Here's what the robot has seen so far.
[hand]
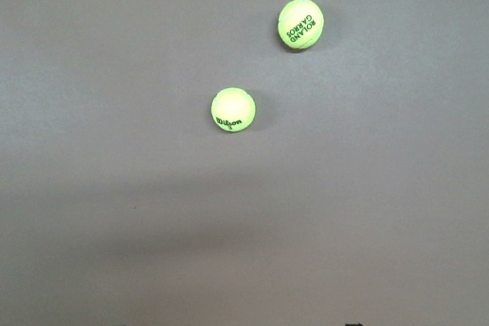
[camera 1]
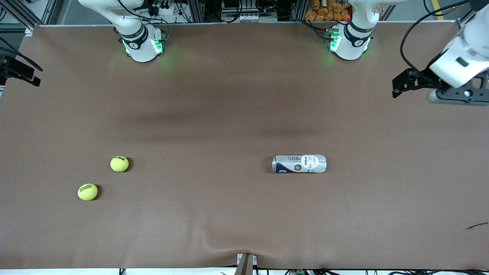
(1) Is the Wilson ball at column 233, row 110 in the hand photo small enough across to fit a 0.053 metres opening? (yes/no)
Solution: No.
